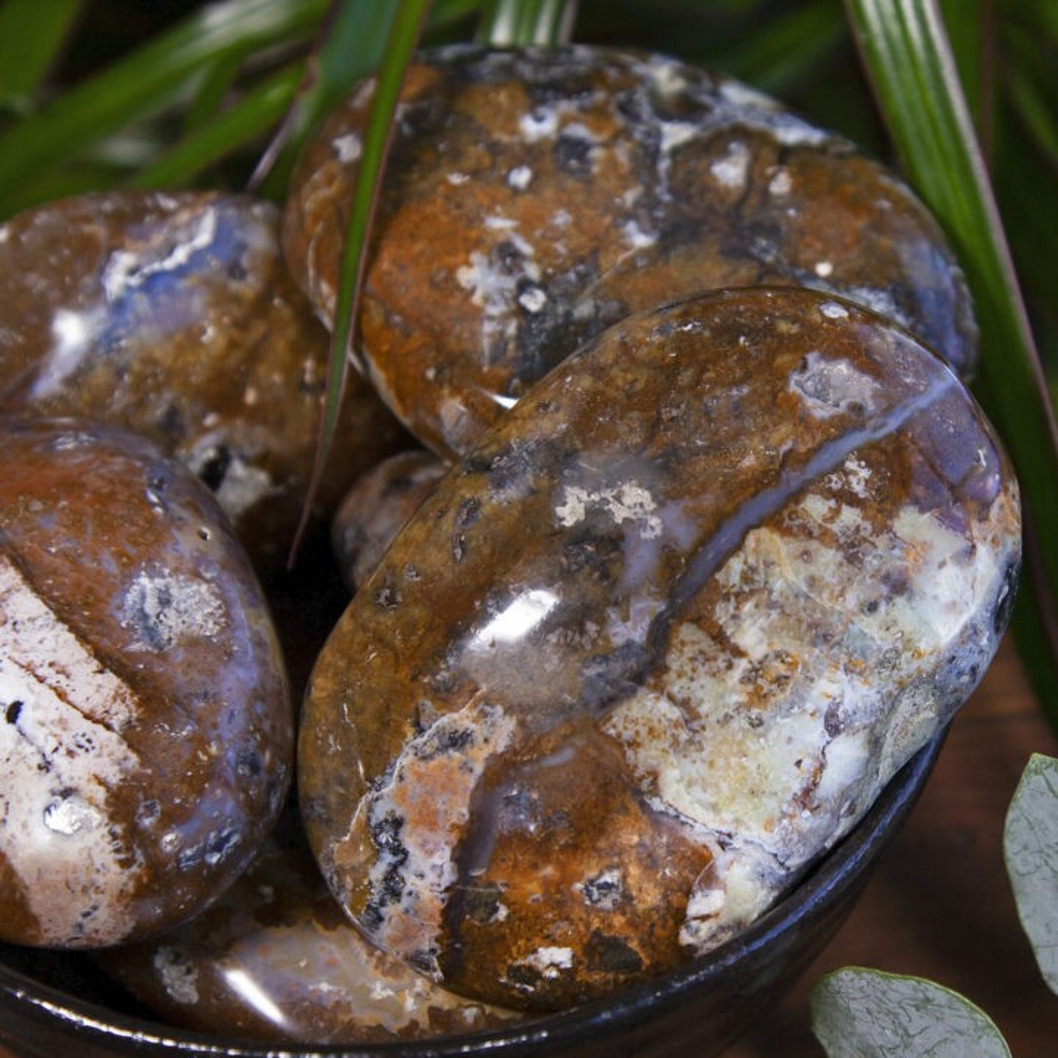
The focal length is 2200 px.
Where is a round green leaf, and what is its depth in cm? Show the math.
Pixel: (1036, 860)
Endpoints: (1033, 754), (1051, 989)
Span in the image = √((1051 − 1033)² + (989 − 754)²) = 236 px
Actual span ≈ 2.1 cm
Depth = focal length × actual span / span in the image = 2200 × 2.1 / 236 = 19.6 cm
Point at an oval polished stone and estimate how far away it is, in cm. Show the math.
Pixel: (657, 647)
Endpoints: (369, 929), (939, 365)
Span in the image = √((939 − 369)² + (929 − 365)²) = 802 px
Actual span ≈ 6.7 cm
Depth = focal length × actual span / span in the image = 2200 × 6.7 / 802 = 18.4 cm
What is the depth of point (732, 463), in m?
0.184
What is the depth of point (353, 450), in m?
0.232
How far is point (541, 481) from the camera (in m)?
0.186
